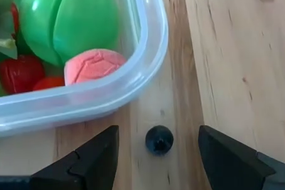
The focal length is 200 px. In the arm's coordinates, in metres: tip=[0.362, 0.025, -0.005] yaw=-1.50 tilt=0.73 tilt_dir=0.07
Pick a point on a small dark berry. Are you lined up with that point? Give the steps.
Small dark berry: at (159, 139)
Spot straight below the gripper: (163, 136)
Gap right in the picture: about -0.002 m
Gap up in the picture: about -0.002 m
Picture right, in the arm's axes = (cos(yaw), sin(yaw)) = (cos(-1.50), sin(-1.50)) = (0.071, -0.997)
Picture up, in the arm's axes = (-sin(yaw), cos(yaw)) = (0.997, 0.071)
Move = gap right * picture right + gap up * picture up = -0.002 * (0.071, -0.997) + (-0.002) * (0.997, 0.071) = (-0.002, 0.002) m
Target = tip + move = (0.362, 0.025) + (-0.002, 0.002) = (0.360, 0.027) m
Distance to move = sqrt((-0.002)^2 + 0.002^2) = 0.003 m
Lined up (within 0.02 m)? 0.003 < 0.02, so yes
